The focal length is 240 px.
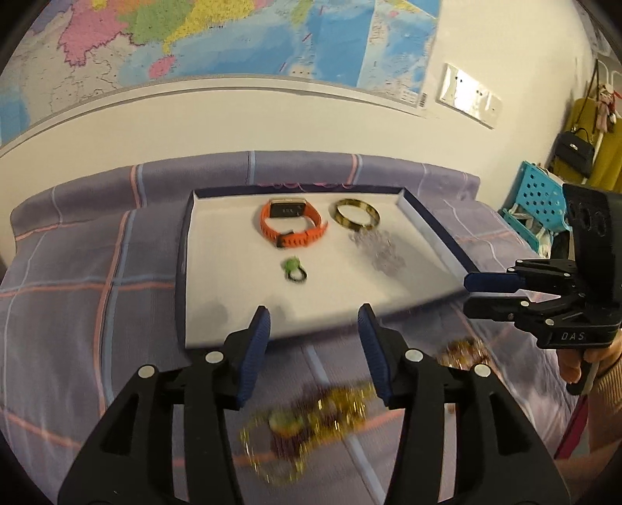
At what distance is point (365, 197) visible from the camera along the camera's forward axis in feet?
1.068

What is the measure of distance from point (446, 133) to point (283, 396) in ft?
1.747

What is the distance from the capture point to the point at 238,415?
4.83 inches

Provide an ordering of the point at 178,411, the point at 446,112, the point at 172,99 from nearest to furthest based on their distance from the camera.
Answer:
1. the point at 178,411
2. the point at 172,99
3. the point at 446,112

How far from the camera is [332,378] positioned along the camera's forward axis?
155 mm

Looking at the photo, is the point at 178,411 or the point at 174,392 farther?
the point at 178,411

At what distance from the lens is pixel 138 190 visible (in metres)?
0.258

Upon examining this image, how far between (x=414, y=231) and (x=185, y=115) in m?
0.350

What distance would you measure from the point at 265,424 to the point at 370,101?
418 millimetres

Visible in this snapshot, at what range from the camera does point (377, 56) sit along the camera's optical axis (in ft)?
0.866

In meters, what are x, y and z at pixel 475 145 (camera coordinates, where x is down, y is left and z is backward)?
(-0.264, -0.405, -0.454)

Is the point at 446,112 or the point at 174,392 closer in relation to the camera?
the point at 174,392

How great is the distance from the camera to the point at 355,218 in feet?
0.991

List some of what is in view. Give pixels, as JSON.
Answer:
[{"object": "shallow white tray", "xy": [191, 272]}, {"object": "purple plaid bedspread", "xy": [78, 295]}, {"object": "clear bead bracelet", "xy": [375, 248]}, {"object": "green ring", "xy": [294, 269]}, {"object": "tortoiseshell bangle", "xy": [355, 218]}, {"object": "orange watch", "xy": [292, 227]}]

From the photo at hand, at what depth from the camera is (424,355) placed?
74mm

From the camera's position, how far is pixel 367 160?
1.234ft

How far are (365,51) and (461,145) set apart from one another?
0.333m

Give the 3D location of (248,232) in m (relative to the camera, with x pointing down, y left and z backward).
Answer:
(-0.020, 0.068, -0.246)
